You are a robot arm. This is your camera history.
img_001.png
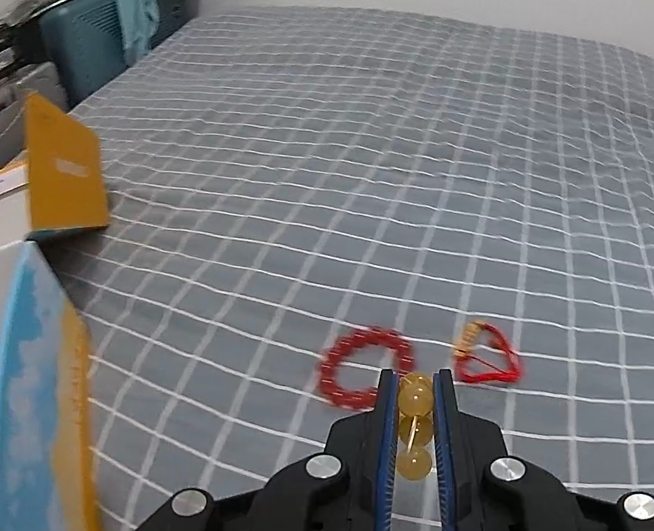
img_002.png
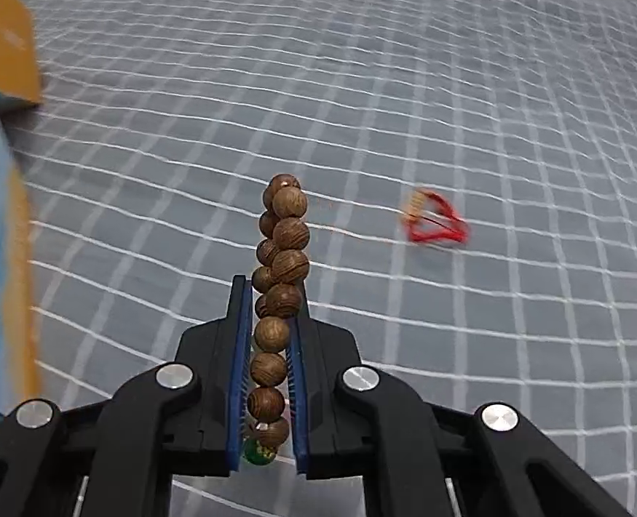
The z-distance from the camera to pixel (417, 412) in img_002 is 7.1 cm.
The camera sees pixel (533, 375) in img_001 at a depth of 30.5 cm.
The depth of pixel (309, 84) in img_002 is 50.8 cm.
